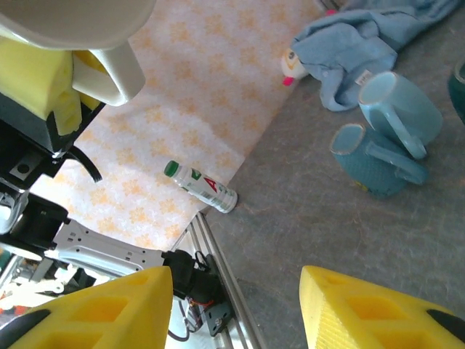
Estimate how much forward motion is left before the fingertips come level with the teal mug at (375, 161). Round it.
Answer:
28 cm more.
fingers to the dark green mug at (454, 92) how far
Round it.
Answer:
34 cm from the fingertips.
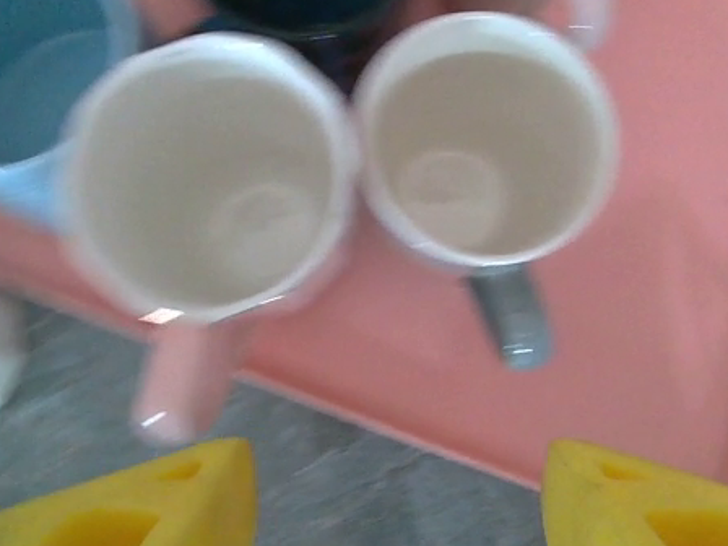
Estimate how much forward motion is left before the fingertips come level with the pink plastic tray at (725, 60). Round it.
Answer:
25 cm more.
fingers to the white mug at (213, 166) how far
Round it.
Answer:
18 cm from the fingertips.
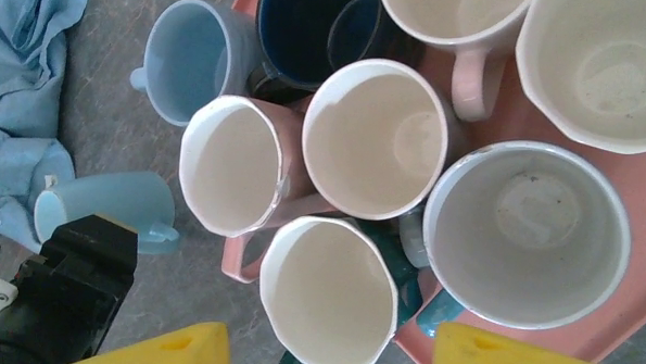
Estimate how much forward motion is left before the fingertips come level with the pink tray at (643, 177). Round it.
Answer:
15 cm more.
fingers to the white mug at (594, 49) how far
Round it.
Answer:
23 cm from the fingertips.
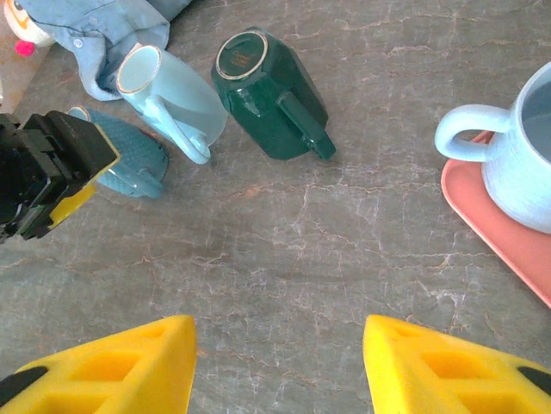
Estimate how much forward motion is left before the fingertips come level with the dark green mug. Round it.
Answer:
21 cm more.
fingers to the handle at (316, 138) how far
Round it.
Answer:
22 cm from the fingertips.
